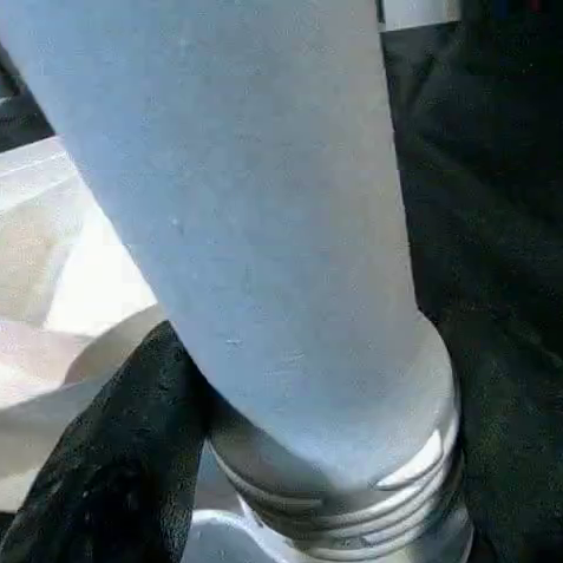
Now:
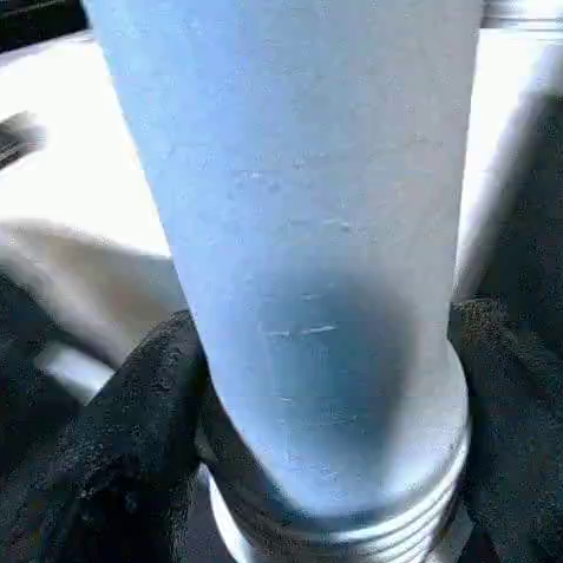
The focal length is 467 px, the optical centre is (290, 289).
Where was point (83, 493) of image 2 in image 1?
on the gripper
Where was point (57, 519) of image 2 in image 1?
on the gripper
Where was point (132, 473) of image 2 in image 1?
on the gripper
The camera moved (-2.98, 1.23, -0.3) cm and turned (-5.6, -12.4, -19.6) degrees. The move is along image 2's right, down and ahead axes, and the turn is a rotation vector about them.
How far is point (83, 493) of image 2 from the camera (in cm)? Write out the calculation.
Same point in image 1: it moves with the camera, so can't triangulate
Depth by eye ≈ 5.9 cm
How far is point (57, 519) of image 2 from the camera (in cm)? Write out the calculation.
Same point in image 1: it moves with the camera, so can't triangulate
Depth by eye ≈ 5.6 cm
